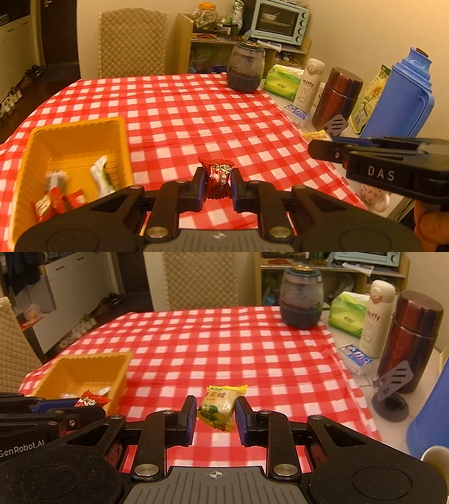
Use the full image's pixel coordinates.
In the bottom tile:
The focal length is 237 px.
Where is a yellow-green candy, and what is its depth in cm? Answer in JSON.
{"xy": [219, 406], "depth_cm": 14.2}
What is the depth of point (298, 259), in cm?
115.9
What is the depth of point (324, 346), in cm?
55.5
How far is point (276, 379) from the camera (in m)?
0.48
